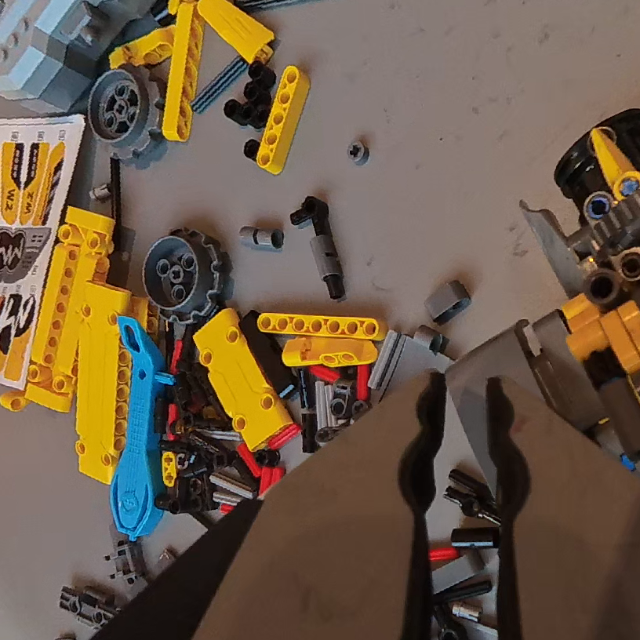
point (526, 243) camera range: 0.22 m
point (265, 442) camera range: 0.27 m
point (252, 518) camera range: 0.09 m
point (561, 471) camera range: 0.09 m
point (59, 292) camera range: 0.32 m
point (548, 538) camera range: 0.08 m
